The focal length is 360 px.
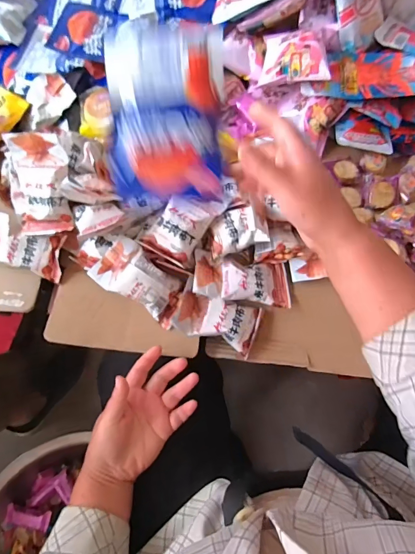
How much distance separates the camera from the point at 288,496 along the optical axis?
1.339ft

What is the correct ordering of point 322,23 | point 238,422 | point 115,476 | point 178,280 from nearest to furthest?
point 115,476 < point 178,280 < point 322,23 < point 238,422

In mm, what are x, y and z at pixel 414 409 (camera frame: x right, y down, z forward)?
(182, 115, 307)

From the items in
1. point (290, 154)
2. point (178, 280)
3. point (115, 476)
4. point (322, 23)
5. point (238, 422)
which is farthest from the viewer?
point (238, 422)

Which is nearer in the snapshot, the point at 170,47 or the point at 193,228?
the point at 170,47

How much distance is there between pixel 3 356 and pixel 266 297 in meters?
0.50

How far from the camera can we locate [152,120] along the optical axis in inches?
14.02

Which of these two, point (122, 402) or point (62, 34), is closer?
point (122, 402)

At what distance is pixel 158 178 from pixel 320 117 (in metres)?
0.36

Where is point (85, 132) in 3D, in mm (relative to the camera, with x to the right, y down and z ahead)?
(-178, -214, 541)

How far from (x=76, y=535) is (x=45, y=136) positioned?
0.48m

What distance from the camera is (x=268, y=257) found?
1.751ft

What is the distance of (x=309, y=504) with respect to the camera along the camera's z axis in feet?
1.20

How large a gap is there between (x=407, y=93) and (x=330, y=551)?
614 millimetres

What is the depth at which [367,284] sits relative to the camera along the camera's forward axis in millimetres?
315

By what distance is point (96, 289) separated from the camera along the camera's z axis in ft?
1.78

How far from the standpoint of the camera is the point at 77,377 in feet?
3.18

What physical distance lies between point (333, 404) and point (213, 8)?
0.88m

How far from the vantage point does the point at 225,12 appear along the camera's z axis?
576mm

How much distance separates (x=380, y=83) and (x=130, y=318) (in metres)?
0.54

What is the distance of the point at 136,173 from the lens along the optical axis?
14.66 inches

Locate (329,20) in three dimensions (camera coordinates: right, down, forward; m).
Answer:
(0.204, -0.428, 0.586)

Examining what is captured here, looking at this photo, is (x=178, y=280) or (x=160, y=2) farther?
(x=160, y=2)
